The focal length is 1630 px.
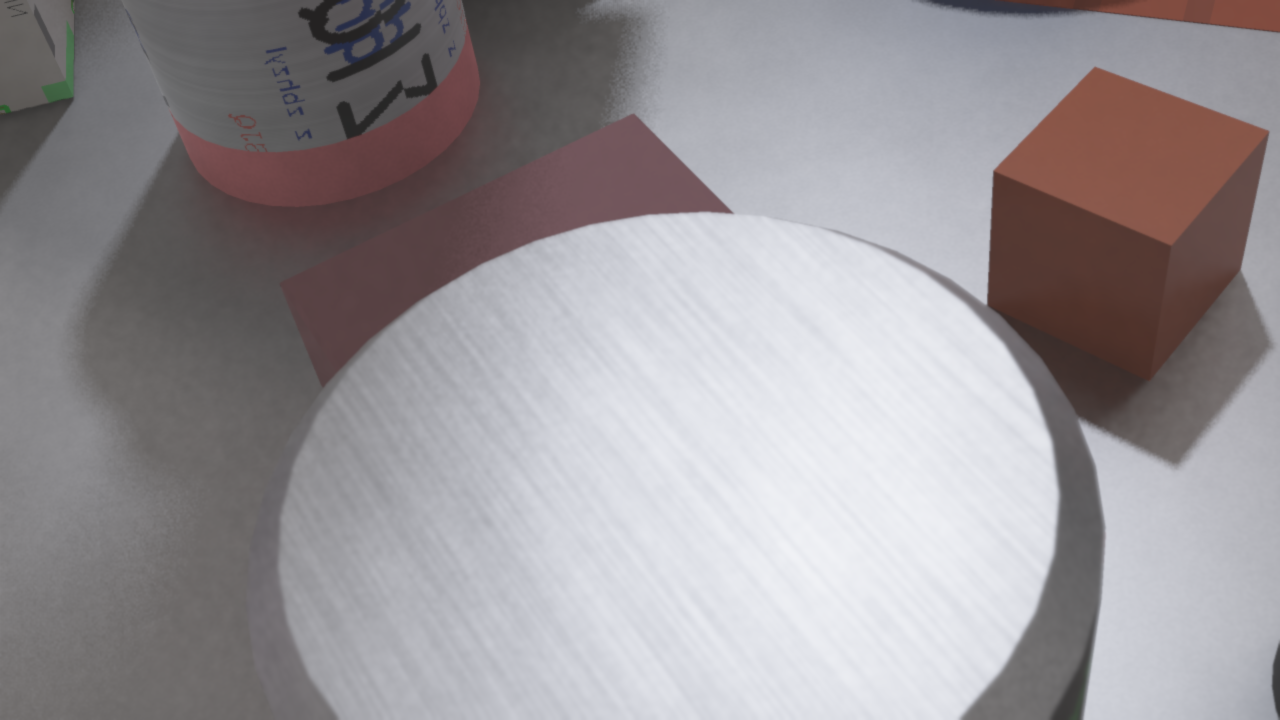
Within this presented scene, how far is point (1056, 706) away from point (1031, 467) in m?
0.02

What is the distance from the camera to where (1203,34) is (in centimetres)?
33.9

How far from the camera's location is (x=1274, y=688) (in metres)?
0.24

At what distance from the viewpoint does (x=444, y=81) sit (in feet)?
1.10

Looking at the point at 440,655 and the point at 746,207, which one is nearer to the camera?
the point at 440,655

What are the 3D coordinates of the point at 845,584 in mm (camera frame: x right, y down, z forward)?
(16, 18, 129)

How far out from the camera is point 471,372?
0.15m

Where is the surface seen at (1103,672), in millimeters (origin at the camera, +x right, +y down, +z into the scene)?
(69, 47, 244)

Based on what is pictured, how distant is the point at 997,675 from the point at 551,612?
1.39 inches

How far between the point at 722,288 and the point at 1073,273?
13.9 cm

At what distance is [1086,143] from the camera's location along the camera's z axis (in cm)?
27.4

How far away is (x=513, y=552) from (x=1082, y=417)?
0.541 feet

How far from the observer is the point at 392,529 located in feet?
0.46

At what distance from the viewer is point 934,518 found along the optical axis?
0.13m

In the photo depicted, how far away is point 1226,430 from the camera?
0.27m

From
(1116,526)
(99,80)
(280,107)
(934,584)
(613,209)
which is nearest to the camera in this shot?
(934,584)

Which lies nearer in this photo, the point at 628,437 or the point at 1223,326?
the point at 628,437
